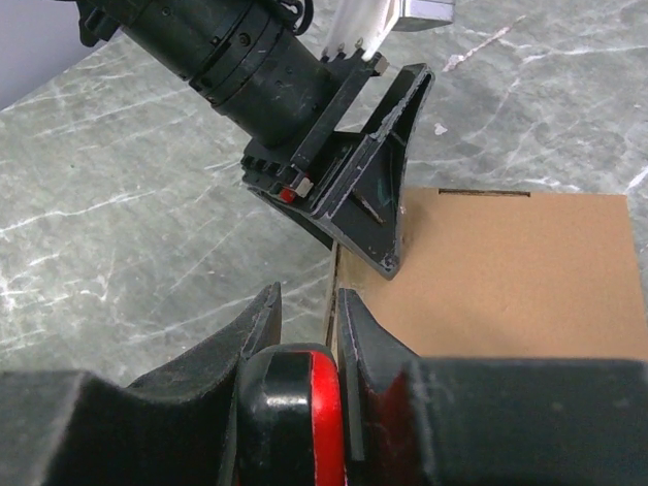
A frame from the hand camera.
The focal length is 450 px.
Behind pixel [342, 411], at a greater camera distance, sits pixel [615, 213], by 20.0 cm.
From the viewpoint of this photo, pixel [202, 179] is 40.4 cm away.
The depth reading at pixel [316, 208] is 22.3 cm.
